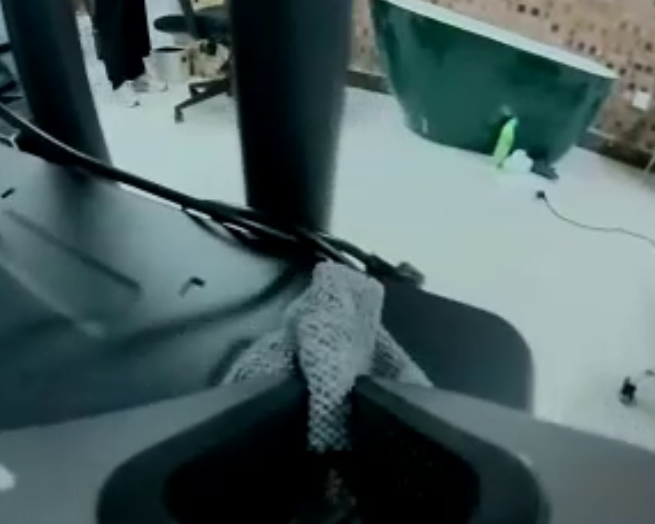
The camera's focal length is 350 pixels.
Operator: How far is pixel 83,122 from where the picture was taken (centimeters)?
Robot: Around 22.0 centimeters
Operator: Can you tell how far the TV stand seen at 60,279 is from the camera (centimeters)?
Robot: Around 14.9 centimeters
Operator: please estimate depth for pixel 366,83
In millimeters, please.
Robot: Around 2204 millimeters
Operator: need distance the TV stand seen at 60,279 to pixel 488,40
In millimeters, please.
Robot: Around 1573 millimeters
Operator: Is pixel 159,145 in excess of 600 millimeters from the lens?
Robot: Yes
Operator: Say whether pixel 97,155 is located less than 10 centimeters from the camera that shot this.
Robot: No
